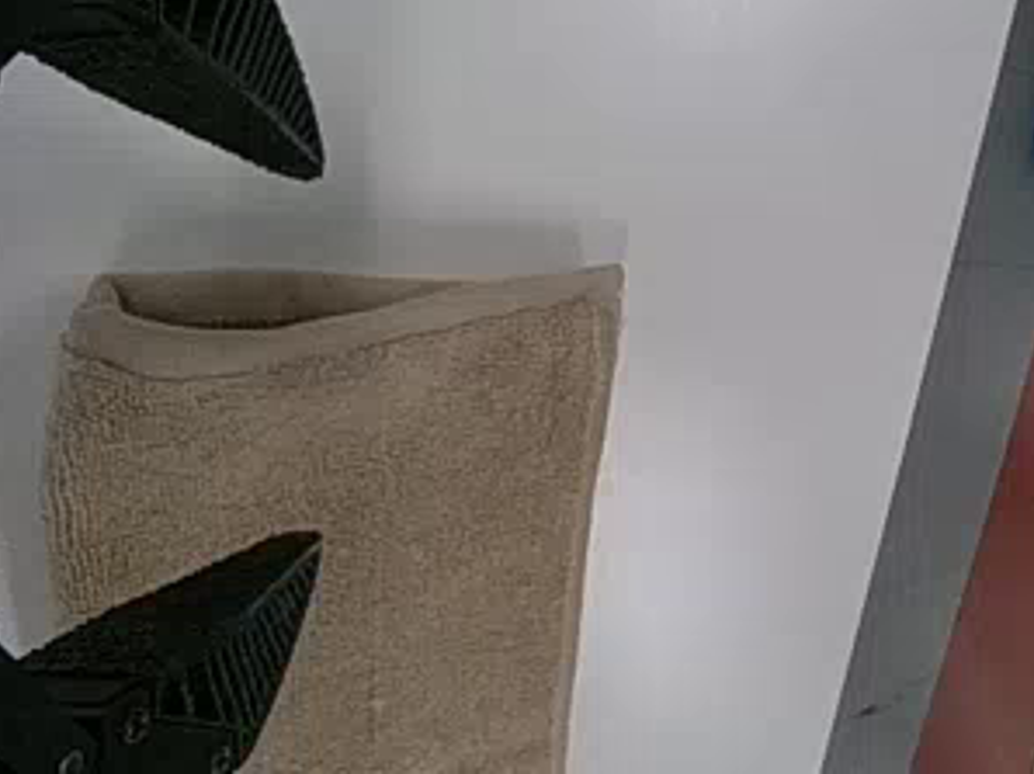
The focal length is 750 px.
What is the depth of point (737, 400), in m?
0.315
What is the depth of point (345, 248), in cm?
22.0
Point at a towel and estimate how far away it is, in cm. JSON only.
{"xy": [435, 515], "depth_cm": 26.2}
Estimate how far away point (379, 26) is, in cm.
20.6
